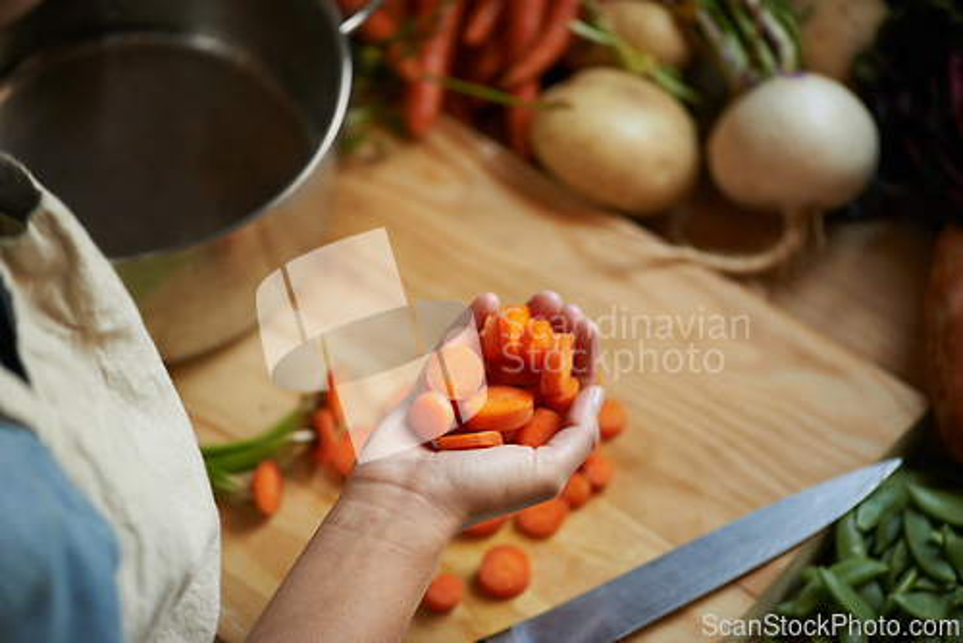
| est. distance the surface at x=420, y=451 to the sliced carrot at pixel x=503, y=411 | 4.1 cm |
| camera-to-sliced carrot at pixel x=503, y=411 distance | 57.9 cm |
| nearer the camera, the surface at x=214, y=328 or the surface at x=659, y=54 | The surface at x=214, y=328 |
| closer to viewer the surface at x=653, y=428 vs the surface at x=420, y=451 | The surface at x=420, y=451 |
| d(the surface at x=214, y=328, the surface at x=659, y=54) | 33.2 cm |
